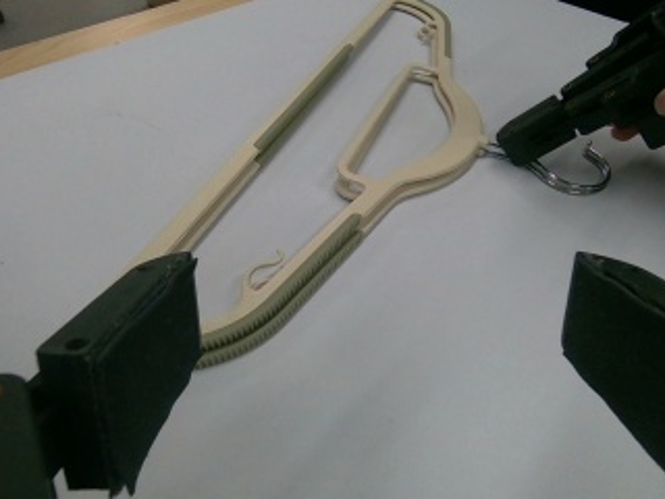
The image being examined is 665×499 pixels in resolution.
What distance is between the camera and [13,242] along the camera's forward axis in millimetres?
227

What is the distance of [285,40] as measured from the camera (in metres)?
0.39

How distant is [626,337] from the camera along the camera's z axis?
0.08 metres

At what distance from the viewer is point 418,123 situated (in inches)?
12.19

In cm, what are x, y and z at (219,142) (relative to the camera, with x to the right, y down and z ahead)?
(-7.2, -6.8, 28.8)

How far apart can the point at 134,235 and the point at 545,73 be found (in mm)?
333

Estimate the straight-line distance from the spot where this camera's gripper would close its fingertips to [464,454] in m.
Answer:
0.10

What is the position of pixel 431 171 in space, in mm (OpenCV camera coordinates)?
(58, -46, 266)

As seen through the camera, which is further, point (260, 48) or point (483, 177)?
point (260, 48)

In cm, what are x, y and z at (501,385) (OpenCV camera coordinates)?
(7.0, 5.6, 18.5)

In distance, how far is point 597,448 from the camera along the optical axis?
16.9 centimetres

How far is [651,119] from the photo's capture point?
0.23 m

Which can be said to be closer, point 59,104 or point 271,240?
point 271,240

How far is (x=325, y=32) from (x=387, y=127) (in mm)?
152

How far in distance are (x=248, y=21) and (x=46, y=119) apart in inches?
7.78

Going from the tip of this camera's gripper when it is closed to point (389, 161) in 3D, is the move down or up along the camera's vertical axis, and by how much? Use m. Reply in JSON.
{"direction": "up", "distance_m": 0.062}

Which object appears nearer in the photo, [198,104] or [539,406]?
[539,406]

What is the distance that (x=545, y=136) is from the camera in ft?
0.86

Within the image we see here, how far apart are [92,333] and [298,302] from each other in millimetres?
144

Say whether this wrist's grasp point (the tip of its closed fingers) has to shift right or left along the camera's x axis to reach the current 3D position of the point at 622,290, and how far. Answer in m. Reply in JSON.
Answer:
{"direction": "right", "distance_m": 0.040}

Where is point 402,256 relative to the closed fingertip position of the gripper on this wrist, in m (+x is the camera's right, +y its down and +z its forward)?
(0.025, -0.004, 0.117)

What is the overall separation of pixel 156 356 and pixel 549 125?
257 mm

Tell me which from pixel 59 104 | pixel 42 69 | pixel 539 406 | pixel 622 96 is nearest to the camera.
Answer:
pixel 539 406

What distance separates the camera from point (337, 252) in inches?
8.96

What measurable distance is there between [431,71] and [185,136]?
0.629 ft

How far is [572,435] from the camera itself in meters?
0.17

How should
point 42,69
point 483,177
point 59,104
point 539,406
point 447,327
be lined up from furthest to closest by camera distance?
point 42,69 > point 59,104 > point 483,177 > point 447,327 > point 539,406
